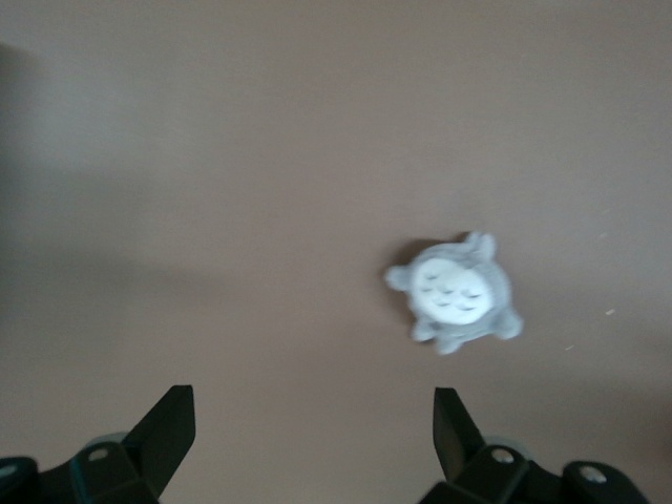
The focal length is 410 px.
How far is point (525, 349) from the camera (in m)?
0.43
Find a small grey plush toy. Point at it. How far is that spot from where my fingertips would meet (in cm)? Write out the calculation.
Where the fingertips would meet: at (313, 410), depth ≈ 16.4 cm
Small grey plush toy: at (456, 288), depth ≈ 34.2 cm
Forward = object depth − fingertip depth = 34.2 − 16.4 = 17.8 cm
Right of the fingertips ≈ 10.9 cm
Down from the fingertips ≈ -3.6 cm
Distance = √(forward² + right² + down²) = √(17.8² + 10.9² + (-3.6)²) = 21.2 cm
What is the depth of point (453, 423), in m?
0.12
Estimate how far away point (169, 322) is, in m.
0.38
